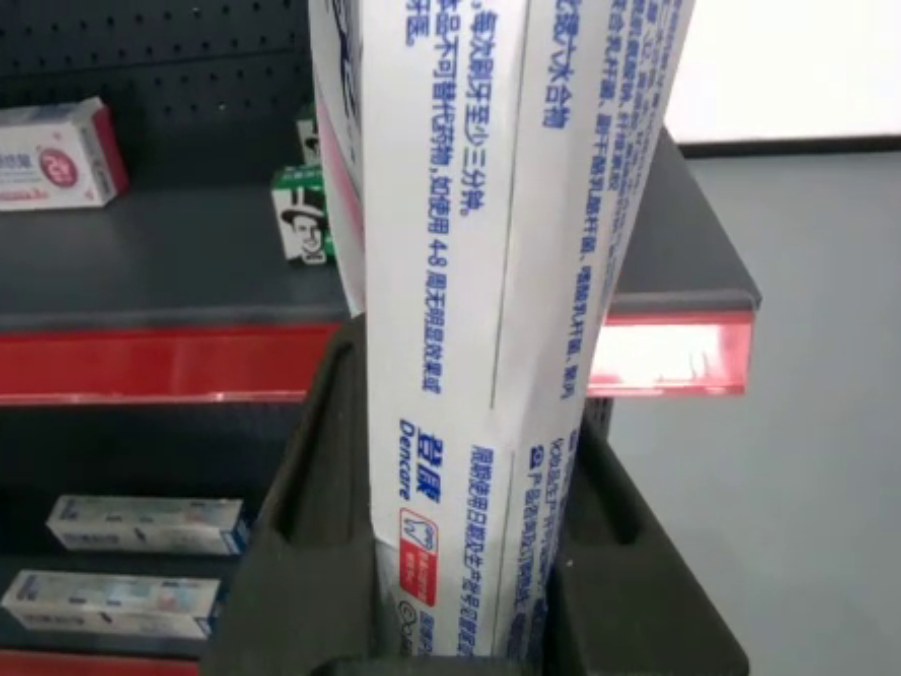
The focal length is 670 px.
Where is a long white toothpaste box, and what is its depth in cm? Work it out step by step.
Location: (55, 599)
Edge pixels: (108, 633), (111, 576)
Apparent span = sqrt((111 - 108)^2 + (633 - 576)^2) = 57 px
Physical span ≈ 5.7 cm
Distance from the camera = focal length * physical span / apparent span = 670 * 5.7 / 57 = 67.0 cm
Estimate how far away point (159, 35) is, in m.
0.548
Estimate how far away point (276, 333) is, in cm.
35.3
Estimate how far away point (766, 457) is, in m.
1.272
